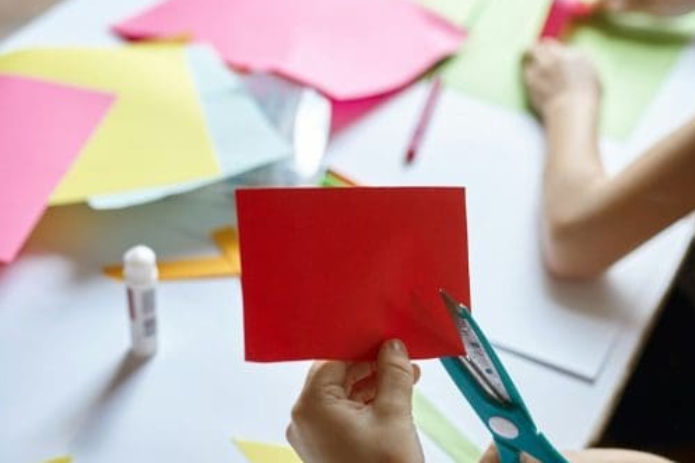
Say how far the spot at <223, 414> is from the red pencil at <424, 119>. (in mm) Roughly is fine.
357 mm.

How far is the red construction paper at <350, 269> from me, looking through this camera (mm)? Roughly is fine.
917 mm.

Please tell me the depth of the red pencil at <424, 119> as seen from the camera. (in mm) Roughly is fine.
1272 mm.

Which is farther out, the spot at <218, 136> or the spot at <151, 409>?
The spot at <218, 136>.

